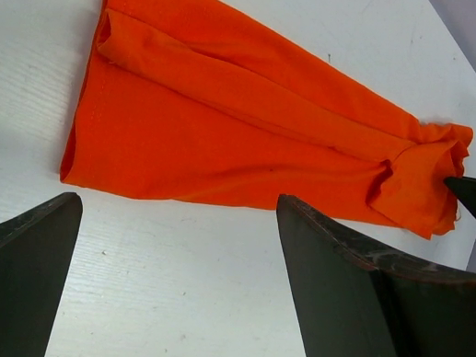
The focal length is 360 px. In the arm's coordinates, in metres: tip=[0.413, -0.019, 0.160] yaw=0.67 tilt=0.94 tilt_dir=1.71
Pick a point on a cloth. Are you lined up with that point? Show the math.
Cloth: pixel (203, 108)
Where the gripper would land if it went straight down: (77, 168)
Error right in the image ~ 0.107 m
Error up in the image ~ 0.044 m
Image right, in the arm's axes = (cos(yaw), sin(yaw)) = (cos(0.67), sin(0.67)) = (0.784, 0.621)
Image up, in the arm's axes = (-sin(yaw), cos(yaw)) = (-0.621, 0.784)
Move = error right * image right + error up * image up = 0.107 * (0.784, 0.621) + 0.044 * (-0.621, 0.784) = (0.057, 0.101) m
Target = tip + move = (0.413, -0.019) + (0.057, 0.101) = (0.470, 0.082) m
Distance to move = sqrt(0.057**2 + 0.101**2) = 0.116 m
Lined up (within 0.02 m)? 0.116 >= 0.02, so no
